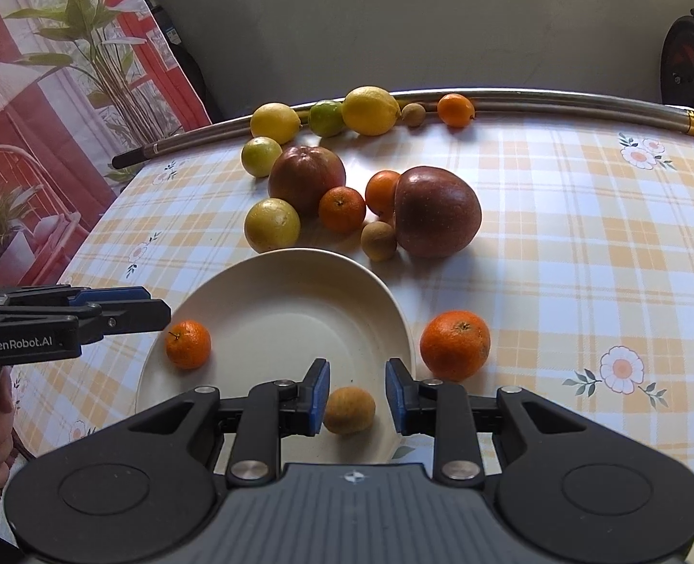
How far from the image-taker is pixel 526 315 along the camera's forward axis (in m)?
0.206

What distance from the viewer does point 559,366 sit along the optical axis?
17.9 centimetres

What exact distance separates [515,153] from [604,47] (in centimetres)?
118.9

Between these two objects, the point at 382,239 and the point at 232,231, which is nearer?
the point at 382,239

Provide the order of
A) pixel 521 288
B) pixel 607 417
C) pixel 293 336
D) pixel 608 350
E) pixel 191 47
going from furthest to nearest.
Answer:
pixel 191 47 > pixel 293 336 > pixel 521 288 > pixel 608 350 > pixel 607 417

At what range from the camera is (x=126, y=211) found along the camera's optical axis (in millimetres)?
478

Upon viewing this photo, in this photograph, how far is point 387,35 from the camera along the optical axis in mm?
1142

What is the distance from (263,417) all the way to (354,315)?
160 millimetres

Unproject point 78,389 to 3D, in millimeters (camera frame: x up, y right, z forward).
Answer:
(-112, -280, 285)

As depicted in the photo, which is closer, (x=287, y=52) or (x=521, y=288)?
(x=521, y=288)

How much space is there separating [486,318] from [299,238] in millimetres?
173

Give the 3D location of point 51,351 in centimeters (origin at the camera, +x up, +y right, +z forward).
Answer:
(-3.2, -13.5, 12.0)

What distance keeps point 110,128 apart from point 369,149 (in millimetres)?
801

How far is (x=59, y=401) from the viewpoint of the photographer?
0.284 m

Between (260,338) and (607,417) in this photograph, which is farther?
(260,338)

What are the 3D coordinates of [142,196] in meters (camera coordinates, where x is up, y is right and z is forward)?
(0.132, -0.321, 0.487)

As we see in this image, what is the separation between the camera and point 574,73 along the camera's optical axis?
0.980 m

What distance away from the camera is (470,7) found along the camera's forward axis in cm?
94.4

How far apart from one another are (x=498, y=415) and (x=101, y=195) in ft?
3.357

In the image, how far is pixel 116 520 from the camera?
0.039 meters

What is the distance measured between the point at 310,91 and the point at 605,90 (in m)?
1.259

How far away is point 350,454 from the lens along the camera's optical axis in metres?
0.180

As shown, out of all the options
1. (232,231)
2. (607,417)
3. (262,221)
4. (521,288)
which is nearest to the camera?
(607,417)
